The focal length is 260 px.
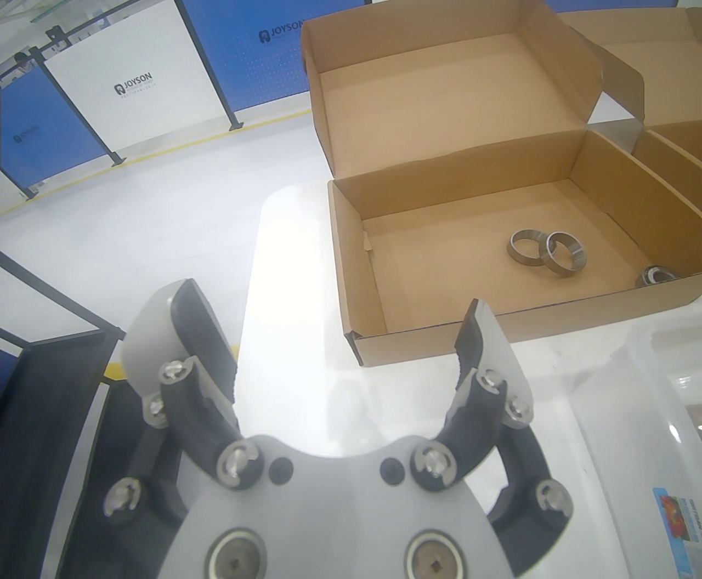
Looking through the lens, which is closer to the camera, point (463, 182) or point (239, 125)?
point (463, 182)

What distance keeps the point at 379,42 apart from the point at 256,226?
4.457 feet

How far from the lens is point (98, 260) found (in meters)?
1.734

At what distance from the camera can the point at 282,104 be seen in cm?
250.1

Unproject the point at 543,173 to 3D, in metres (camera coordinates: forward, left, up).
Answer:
(0.325, -0.261, 0.150)

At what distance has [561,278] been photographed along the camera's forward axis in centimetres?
25.7

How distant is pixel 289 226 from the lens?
0.391 m

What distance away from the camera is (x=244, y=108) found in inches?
99.24

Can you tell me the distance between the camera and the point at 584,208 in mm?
301

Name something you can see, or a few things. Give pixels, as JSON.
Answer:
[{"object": "dark bearing", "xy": [657, 273]}]

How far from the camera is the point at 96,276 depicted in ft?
5.358

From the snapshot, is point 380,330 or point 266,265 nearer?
point 380,330

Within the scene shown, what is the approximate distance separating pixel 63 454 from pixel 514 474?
91.7cm

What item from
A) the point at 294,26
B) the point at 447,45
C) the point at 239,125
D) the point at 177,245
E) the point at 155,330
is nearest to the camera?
the point at 155,330

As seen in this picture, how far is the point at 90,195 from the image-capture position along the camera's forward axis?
2.416m

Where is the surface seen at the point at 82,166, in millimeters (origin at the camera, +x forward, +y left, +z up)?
(2778, 2948, 1405)

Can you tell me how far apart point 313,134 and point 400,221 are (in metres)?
2.243

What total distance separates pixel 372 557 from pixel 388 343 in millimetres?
165
